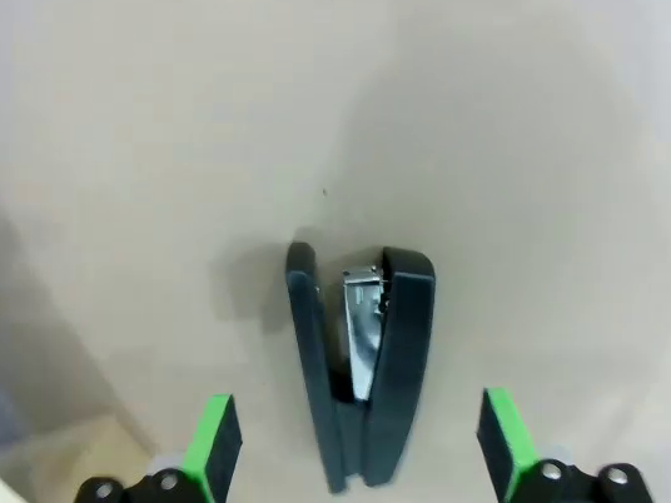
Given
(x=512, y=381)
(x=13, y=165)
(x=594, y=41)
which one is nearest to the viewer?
(x=594, y=41)

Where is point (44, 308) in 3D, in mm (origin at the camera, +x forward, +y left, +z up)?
(201, 152, -28)

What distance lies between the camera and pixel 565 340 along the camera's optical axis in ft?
0.665

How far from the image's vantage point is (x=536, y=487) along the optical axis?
8.5 centimetres

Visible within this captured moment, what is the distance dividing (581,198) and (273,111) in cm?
13.5

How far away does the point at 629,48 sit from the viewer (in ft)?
0.503

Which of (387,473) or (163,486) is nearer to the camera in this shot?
(163,486)

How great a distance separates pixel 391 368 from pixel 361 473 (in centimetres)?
6.6

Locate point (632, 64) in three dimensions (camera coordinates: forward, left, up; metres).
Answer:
(0.156, -0.128, 0.083)

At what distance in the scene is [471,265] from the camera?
0.621ft

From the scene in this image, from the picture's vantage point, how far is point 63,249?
18.9cm

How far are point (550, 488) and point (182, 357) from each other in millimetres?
175

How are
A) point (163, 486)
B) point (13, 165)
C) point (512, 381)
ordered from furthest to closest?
point (512, 381), point (13, 165), point (163, 486)

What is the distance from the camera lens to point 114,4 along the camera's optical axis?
0.497 feet

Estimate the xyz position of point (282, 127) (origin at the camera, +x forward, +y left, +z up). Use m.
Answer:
(0.170, 0.021, 0.048)

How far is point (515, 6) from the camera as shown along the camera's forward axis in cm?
15.1

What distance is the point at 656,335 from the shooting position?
202 millimetres

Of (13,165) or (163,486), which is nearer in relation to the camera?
(163,486)

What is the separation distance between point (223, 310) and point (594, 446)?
9.04 inches

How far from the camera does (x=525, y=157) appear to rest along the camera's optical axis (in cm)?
17.3

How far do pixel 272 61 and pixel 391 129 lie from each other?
53mm

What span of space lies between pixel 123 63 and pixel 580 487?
8.26 inches

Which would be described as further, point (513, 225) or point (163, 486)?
point (513, 225)
